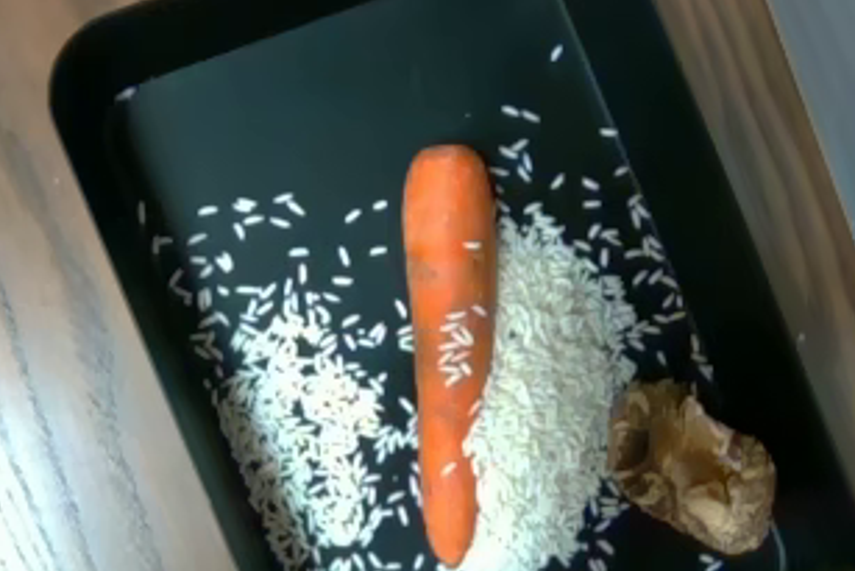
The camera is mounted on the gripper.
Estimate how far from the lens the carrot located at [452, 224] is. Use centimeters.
29.0 centimeters from the camera.
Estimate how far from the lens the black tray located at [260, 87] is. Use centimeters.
30.8 centimeters from the camera.
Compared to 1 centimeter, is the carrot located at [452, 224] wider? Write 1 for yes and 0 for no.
1
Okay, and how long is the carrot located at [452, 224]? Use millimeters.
Approximately 138 millimeters.
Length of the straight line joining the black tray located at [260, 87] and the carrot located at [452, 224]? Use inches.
About 3.2 inches, straight-line.
